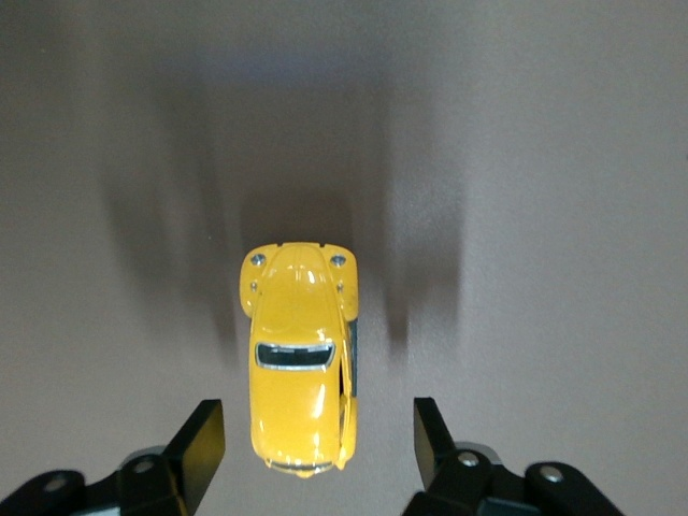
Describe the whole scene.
A shiny yellow toy car lies on a plain grey surface, seen from above. Two black gripper fingers reach in from the lower left and lower right corners, on either side of the car. Soft dark shadows spread across the surface above the car.

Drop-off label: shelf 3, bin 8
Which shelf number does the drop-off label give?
Shelf 3

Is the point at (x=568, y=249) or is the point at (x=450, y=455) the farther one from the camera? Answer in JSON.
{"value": "point at (x=568, y=249)"}

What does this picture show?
It shows a yellow toy car on a grey surface between the two black fingers of a gripper.

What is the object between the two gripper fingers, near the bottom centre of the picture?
It is a yellow toy car.

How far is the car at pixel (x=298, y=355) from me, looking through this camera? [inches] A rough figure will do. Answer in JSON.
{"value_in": 5}

